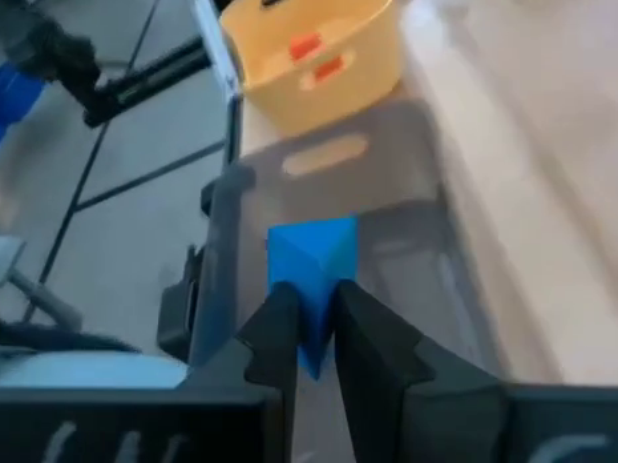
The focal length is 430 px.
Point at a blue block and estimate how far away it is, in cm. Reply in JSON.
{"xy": [312, 266], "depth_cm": 9.8}
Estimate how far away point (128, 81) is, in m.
0.644
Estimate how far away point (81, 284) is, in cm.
192.1
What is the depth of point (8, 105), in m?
3.295
